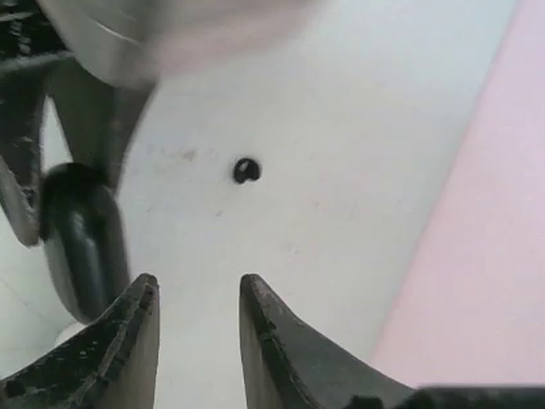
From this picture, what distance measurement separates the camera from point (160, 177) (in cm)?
44.6

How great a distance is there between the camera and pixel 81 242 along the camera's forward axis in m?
0.186

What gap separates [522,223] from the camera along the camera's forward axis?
712mm

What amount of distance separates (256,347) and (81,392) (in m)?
0.034

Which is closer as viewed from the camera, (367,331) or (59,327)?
(59,327)

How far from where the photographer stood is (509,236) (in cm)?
72.1

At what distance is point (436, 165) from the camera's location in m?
0.751

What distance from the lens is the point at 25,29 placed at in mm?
103

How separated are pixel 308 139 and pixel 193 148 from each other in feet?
0.463

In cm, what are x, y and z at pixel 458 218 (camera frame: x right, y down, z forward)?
(23.9, 1.9, 76.6)

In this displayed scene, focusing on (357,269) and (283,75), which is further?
(357,269)

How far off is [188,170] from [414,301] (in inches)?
17.69

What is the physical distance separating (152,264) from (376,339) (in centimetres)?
44.7

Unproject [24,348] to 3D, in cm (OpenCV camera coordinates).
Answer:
(-19.3, 11.2, 41.0)

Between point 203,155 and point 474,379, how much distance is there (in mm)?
478

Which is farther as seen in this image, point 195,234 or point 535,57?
point 535,57

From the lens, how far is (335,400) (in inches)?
2.73

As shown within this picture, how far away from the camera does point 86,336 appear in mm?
94

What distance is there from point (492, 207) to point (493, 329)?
0.494ft

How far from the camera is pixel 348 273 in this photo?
0.701 metres

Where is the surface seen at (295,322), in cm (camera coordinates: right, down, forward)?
(0.4, 2.2, 10.5)

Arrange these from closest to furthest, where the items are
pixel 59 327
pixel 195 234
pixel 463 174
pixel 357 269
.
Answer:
1. pixel 59 327
2. pixel 195 234
3. pixel 357 269
4. pixel 463 174

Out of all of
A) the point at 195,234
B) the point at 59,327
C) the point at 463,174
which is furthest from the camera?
the point at 463,174
